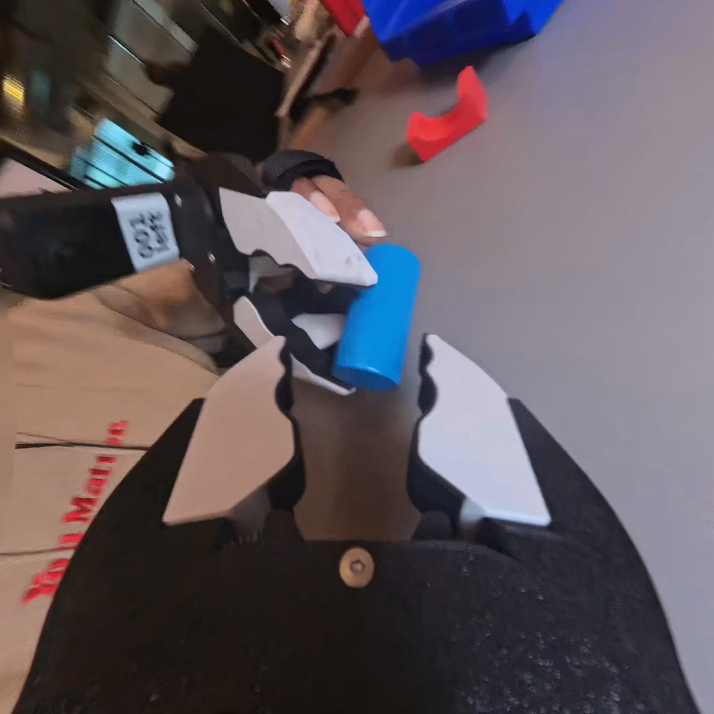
Between the plain grey table seen at [598, 270] and the cylinder seen at [377, 317], which is further from where the shot was taken?

The plain grey table.

Between the red arch block seen at [448, 116] and pixel [187, 148], which is further from where the shot was taken?

Pixel [187, 148].

Between pixel [134, 401] and pixel [133, 109], which is further from where the shot was taken?

Pixel [133, 109].

Between pixel [557, 210] and pixel [68, 148], which is further from where the shot was taken?

Pixel [68, 148].

Between pixel [349, 437] and pixel [95, 285], which is further from where the shot was taken?

Pixel [349, 437].

The plain grey table seen at [598, 270] from the red arch block seen at [448, 116], distance?

8.2in or so.

